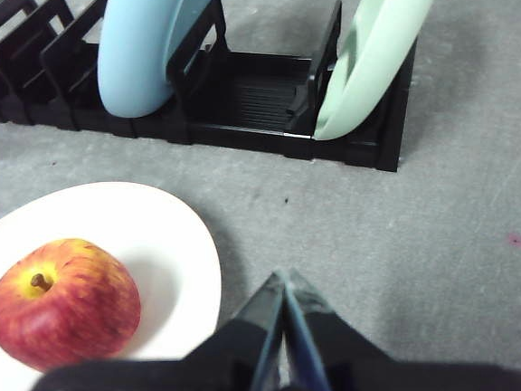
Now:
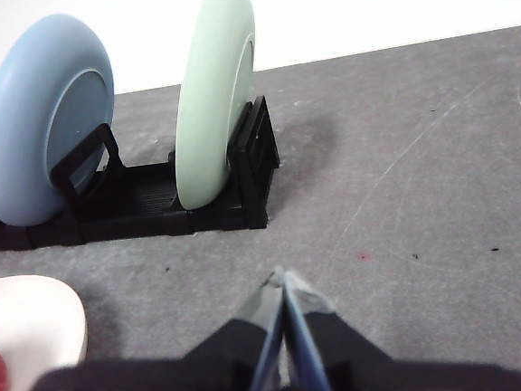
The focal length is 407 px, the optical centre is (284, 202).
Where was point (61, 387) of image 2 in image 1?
on the gripper
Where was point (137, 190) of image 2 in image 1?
[241, 83]
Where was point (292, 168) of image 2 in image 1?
[428, 91]
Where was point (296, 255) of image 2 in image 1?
[434, 219]
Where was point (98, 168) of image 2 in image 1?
[201, 46]
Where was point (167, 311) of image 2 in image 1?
[292, 255]
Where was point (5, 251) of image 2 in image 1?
[105, 133]
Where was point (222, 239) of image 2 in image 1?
[344, 175]
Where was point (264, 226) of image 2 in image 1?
[394, 170]
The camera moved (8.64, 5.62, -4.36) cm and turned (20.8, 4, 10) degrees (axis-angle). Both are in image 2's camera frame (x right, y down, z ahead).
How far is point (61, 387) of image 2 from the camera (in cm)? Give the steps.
In image 1: it moves with the camera, so can't triangulate
Depth ≈ 5.2 cm
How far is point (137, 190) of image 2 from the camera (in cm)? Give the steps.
In image 1: (241, 83)
Lens distortion: small
With the camera's turn undone = (241, 83) rotated by (-20.8, -4, -10) degrees = (207, 244)
Disparity in x = 207 - 137 = 70 px
Pixels from centre = 207 - 284 = -77 px
Depth = (focal length × move right - pixels from centre × move ahead) / disparity = (407 × 8.64 - (-77) × (-4.36)) / 70 = (3516.48 - 335.72) / 70 = 3180.76 / 70 = 45.4 cm
